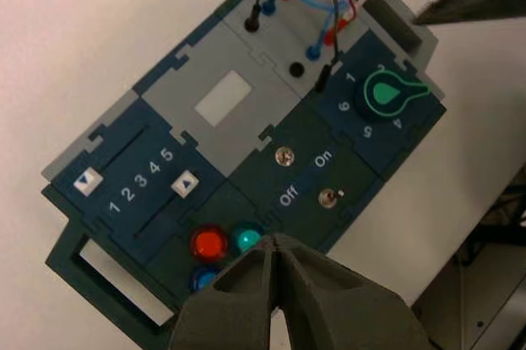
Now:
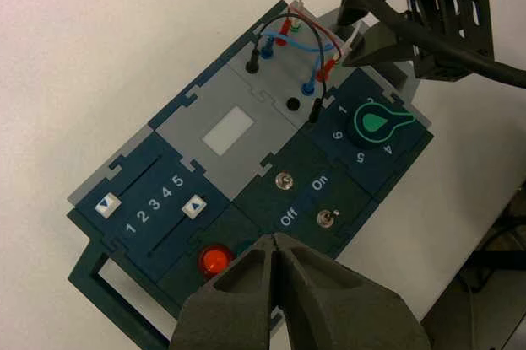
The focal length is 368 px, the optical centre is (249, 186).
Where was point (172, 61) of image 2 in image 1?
[159, 14]
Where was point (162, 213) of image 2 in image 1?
[149, 191]
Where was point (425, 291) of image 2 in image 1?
[422, 272]
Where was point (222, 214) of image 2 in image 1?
[216, 193]
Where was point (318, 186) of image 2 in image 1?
[321, 163]
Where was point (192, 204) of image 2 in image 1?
[183, 181]
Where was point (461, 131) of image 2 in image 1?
[470, 104]
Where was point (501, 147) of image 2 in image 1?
[509, 121]
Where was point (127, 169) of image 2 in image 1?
[109, 141]
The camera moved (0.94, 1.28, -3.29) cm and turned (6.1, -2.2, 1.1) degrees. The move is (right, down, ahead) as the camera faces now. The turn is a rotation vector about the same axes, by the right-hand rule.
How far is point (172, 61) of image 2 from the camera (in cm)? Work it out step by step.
In image 1: (159, 14)
Lens distortion: small
Corrected for the turn = (159, 14) rotated by (-6.1, 2.2, -1.1) degrees = (175, 62)
Shift in x = 175 - 172 = 3 px, too small to triangulate
Estimated depth ≈ 44.7 cm
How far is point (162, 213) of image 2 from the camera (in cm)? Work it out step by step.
In image 1: (149, 191)
Lens distortion: small
Corrected for the turn = (149, 191) rotated by (-6.1, 2.2, -1.1) degrees = (164, 232)
Shift in y = 232 - 213 = 19 px
Pixels from centre = 232 - 186 = 46 px
Depth = (focal length * move down - pixels from centre * move ahead) / shift = (368 * 1.28 - 46 * (-3.29)) / 19 = (471.04 - (-151.34)) / 19 = 622.38 / 19 = 32.8 cm
